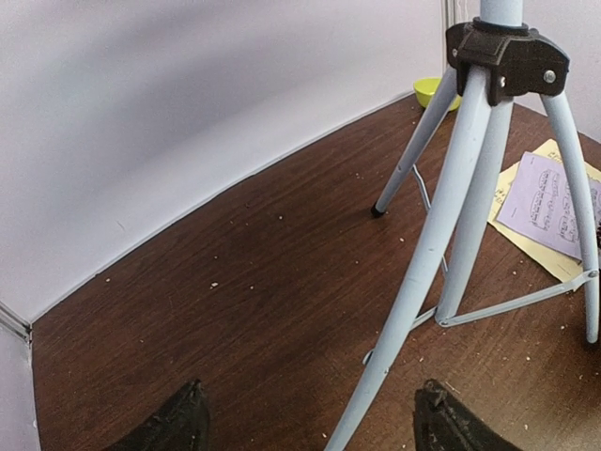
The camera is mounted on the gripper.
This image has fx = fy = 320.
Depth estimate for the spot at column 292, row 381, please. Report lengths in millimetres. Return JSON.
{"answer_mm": 299}
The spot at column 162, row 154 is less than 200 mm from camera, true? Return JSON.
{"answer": false}
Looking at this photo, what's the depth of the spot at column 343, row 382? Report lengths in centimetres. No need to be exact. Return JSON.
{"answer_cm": 29}
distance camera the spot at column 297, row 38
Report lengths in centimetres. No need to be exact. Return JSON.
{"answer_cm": 49}
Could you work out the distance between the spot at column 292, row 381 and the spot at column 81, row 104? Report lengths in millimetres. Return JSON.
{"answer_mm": 460}
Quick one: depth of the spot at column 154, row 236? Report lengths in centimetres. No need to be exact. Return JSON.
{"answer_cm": 50}
